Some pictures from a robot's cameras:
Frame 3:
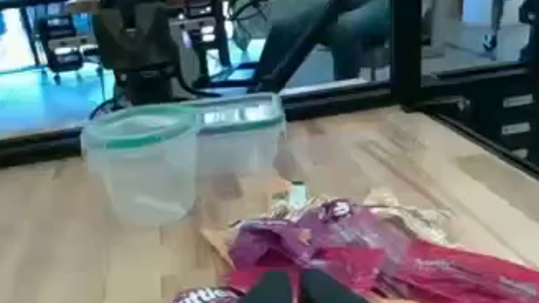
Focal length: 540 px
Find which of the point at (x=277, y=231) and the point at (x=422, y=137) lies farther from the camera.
The point at (x=422, y=137).
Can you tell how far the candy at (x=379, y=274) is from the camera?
~32.2 cm.
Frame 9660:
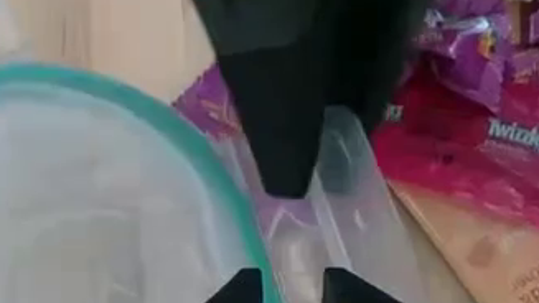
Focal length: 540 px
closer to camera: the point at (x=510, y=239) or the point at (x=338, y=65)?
The point at (x=338, y=65).
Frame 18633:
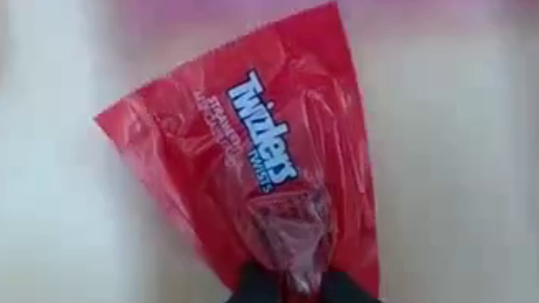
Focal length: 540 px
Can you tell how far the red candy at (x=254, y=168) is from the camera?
~10.1 cm.
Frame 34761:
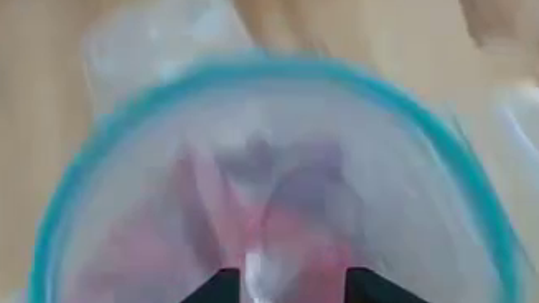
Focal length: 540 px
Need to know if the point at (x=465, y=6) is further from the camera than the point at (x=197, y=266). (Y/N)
Y.
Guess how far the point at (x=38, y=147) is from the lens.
~29.9 cm.
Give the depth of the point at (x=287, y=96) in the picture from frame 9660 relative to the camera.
~13.7 cm.
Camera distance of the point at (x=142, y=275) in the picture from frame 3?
~38.8 cm.
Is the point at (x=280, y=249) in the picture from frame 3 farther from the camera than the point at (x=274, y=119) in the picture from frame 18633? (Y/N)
Y.
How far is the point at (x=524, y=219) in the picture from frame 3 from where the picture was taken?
~40.4 cm.
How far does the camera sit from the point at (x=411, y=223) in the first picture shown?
~40.0 cm.
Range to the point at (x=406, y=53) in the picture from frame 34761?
~27.9 cm.
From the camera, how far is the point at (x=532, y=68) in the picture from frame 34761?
~26.7 cm.
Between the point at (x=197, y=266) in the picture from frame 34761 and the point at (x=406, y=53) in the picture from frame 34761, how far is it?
~16.2 cm.
